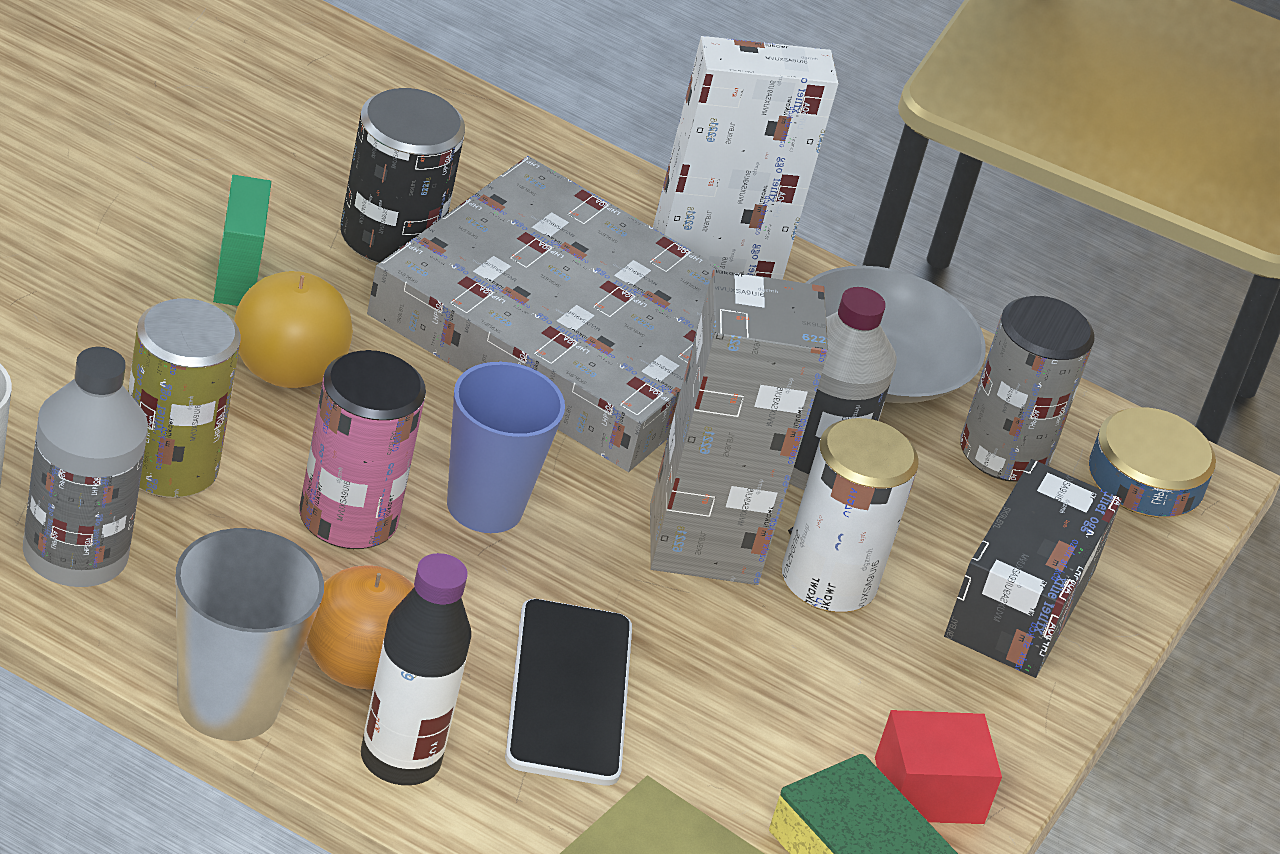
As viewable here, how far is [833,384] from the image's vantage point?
8.251 feet

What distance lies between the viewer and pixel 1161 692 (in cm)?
385.3

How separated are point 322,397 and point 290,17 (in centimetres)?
57.4

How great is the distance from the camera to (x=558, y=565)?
8.110 ft

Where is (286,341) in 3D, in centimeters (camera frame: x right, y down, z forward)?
(-23.6, -5.7, 250.2)

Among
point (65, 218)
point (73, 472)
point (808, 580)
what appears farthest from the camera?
point (65, 218)

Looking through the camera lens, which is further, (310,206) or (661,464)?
(310,206)

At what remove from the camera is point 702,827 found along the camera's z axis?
231.0cm

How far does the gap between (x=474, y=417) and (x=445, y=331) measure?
12.7 centimetres

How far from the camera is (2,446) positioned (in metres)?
2.355

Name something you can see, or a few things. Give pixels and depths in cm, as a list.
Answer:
- cup (499, 442): 241.6 cm
- phone (569, 692): 237.4 cm

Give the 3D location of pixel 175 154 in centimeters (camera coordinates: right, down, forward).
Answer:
(-33.7, -19.8, 271.9)

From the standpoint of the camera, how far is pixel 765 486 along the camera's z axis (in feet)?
7.993

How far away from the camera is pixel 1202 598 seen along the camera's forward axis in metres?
2.587

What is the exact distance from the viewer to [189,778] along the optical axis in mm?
3502

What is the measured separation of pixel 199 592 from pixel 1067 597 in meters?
0.569

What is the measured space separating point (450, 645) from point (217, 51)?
753 mm

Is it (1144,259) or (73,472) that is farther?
(1144,259)
